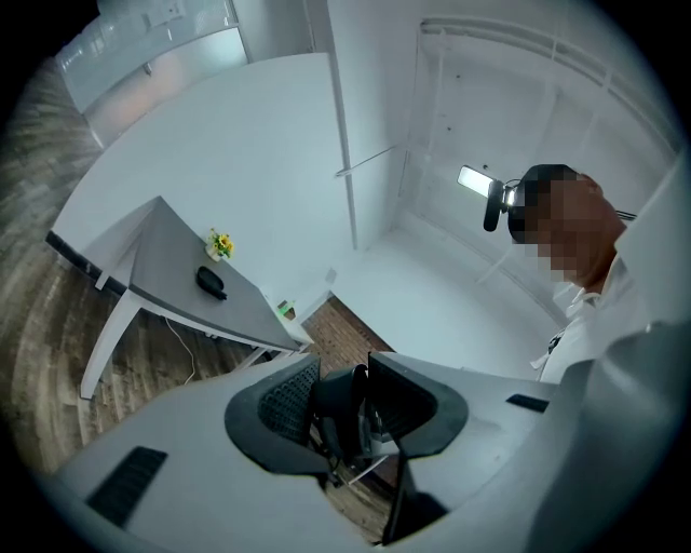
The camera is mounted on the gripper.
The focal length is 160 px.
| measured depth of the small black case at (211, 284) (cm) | 59 |
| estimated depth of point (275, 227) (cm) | 131 |
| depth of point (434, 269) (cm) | 232 |
